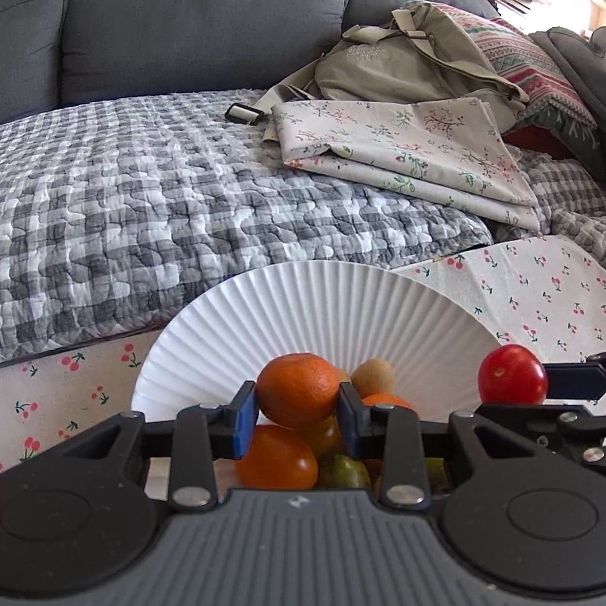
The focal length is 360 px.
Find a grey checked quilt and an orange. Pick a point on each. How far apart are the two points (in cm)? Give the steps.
Grey checked quilt: at (63, 228), depth ≈ 21.9 cm
Orange: at (296, 391), depth ≈ 13.9 cm
Offset across the image ≈ 19.2 cm
Depth offset = 21.9 - 13.9 = 8.0 cm
Straight-line distance = sqrt(offset across the image^2 + depth offset^2) = sqrt(19.2^2 + 8.0^2) = 20.8 cm
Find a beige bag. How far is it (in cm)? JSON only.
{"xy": [420, 59], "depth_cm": 49.2}
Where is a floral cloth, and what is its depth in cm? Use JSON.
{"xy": [442, 151], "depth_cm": 39.8}
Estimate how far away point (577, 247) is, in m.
0.342
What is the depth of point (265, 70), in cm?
57.4
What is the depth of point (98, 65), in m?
0.481
